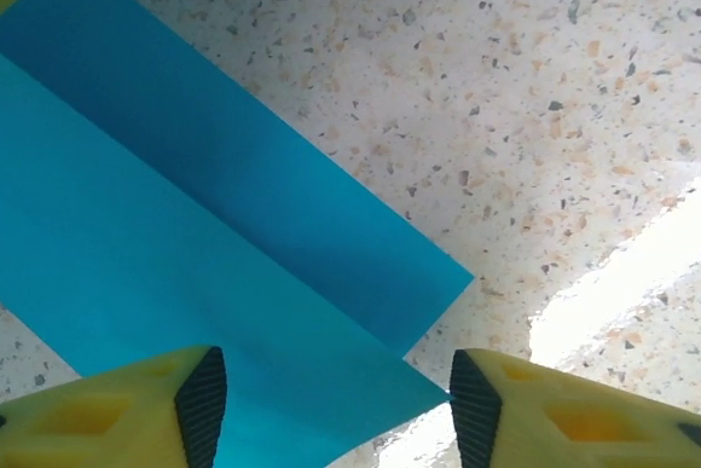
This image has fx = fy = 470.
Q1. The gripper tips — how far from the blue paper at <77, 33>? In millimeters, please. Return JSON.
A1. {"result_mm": 112}

